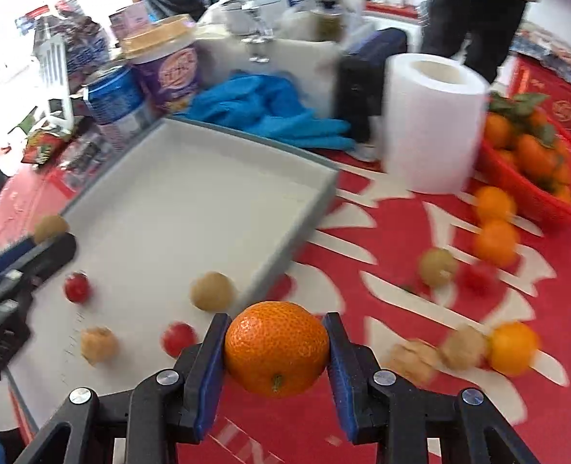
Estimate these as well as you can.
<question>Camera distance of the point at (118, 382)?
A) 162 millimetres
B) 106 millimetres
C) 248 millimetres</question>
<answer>A)</answer>
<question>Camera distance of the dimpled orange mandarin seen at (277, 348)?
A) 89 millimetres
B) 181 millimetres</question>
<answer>A)</answer>
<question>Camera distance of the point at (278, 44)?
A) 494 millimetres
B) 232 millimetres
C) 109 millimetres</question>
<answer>B)</answer>
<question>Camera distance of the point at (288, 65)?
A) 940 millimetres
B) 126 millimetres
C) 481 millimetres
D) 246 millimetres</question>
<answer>D)</answer>
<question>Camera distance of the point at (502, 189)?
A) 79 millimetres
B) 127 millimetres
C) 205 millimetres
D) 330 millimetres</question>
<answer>C)</answer>
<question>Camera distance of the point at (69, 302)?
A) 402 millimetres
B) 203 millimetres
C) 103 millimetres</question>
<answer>B)</answer>
